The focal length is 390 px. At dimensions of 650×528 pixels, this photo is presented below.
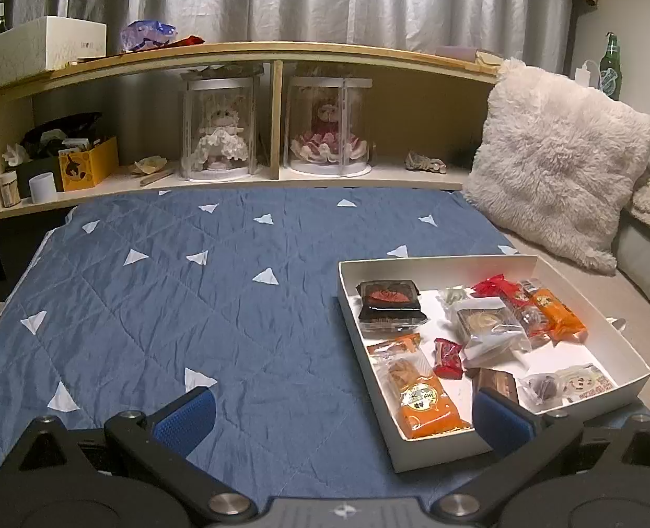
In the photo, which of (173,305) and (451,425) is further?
(173,305)

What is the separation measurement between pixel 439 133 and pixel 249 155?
56.0 cm

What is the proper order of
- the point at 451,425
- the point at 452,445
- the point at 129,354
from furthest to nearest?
the point at 129,354, the point at 451,425, the point at 452,445

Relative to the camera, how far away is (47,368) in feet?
1.091

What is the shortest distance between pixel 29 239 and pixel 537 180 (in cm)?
113.6

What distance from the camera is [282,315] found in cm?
47.0

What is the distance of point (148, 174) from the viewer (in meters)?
0.849

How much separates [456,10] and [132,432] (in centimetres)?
125.2

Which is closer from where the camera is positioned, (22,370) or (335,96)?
(22,370)

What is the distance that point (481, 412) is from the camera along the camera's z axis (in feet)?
0.411

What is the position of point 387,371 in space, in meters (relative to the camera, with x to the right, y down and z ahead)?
(0.061, 0.106, 0.372)

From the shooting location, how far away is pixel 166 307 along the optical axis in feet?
1.487

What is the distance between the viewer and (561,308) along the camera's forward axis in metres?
0.453

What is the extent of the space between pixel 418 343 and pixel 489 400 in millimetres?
283

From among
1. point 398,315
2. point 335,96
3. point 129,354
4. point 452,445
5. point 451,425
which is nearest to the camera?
point 452,445

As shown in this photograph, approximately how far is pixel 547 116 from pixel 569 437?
751 mm

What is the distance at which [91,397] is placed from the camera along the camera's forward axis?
1.048 feet

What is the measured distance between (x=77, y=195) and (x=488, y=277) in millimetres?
846

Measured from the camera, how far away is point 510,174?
2.280 ft

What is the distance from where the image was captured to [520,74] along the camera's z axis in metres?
0.684

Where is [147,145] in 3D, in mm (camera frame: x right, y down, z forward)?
(-489, -332, 964)

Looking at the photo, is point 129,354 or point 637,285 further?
point 637,285

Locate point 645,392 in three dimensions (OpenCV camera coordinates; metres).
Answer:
(0.431, 0.162, 0.373)
